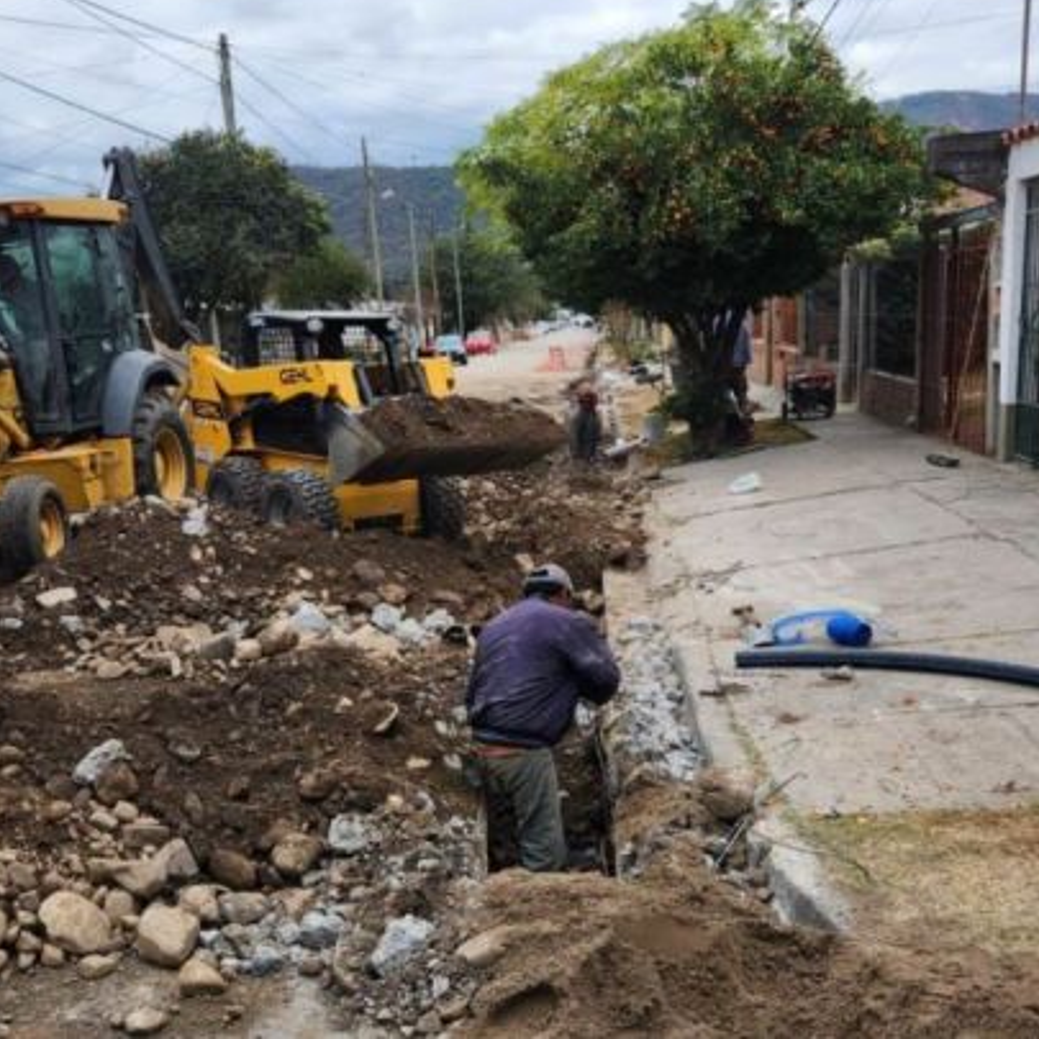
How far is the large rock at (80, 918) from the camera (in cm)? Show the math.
Edge pixels: (39, 922), (111, 922)
Actual size ≈ 26.5 cm
Size in the image = 111 - 39 = 72 px
Focal length ≈ 1220 px
Distance from the camera = focal length · actual size / size in the image = 1220 · 26.5 / 72 = 449.0 cm
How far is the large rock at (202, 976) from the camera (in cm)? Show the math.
Edge pixels: (176, 979), (226, 979)
Actual size ≈ 17.3 cm
Size in the image = 226 - 176 = 50 px
Distance from the camera = focal length · actual size / size in the image = 1220 · 17.3 / 50 = 422.1 cm
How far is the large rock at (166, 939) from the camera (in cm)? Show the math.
Edge pixels: (134, 932), (200, 932)
Actual size ≈ 23.6 cm
Size in the image = 200 - 134 = 66 px
Distance from the camera = focal length · actual size / size in the image = 1220 · 23.6 / 66 = 436.2 cm
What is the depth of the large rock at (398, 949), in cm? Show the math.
Edge pixels: (414, 915), (383, 976)
Actual size ≈ 24.0 cm
Size in the image = √((414 - 383)² + (976 - 915)²) = 68 px
Distance from the camera = focal length · actual size / size in the image = 1220 · 24.0 / 68 = 430.6 cm
